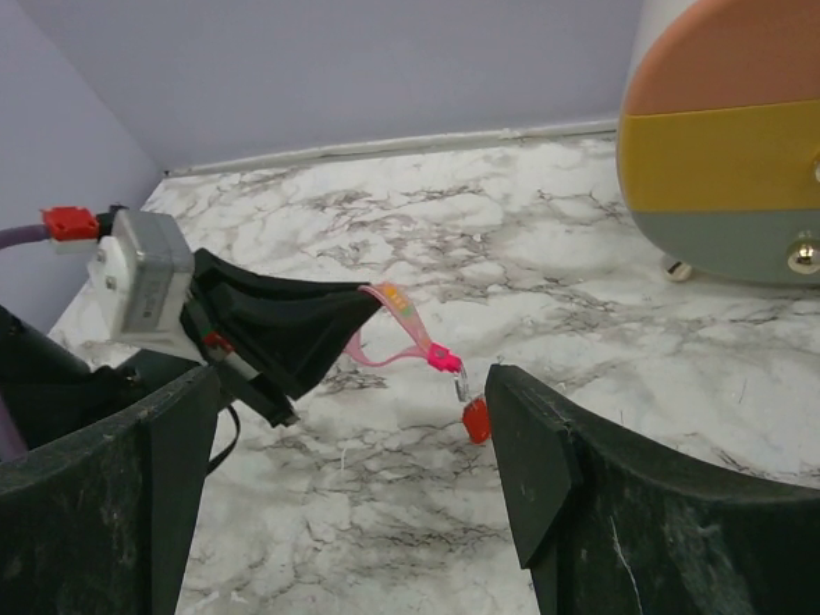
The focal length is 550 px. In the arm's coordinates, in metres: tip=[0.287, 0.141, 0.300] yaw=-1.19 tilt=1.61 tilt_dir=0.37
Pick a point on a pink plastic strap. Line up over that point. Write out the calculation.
Pink plastic strap: pixel (400, 306)
Spot straight below the gripper: (530, 613)
Offset right in the image ≈ -0.027 m
Offset up in the image ≈ 0.145 m
Image right, in the arm's axes = (cos(yaw), sin(yaw)) = (cos(-1.19), sin(-1.19)) = (0.372, -0.928)
Image up, in the arm's axes = (-sin(yaw), cos(yaw)) = (0.928, 0.372)
Move = offset right * image right + offset up * image up = -0.027 * (0.372, -0.928) + 0.145 * (0.928, 0.372) = (0.125, 0.079) m
New position = tip + move = (0.287, 0.141) + (0.125, 0.079) = (0.412, 0.220) m
Distance to move = sqrt(0.125^2 + 0.079^2) = 0.148 m
Lined up to begin with (within 0.02 m)? 0.148 >= 0.02, so no
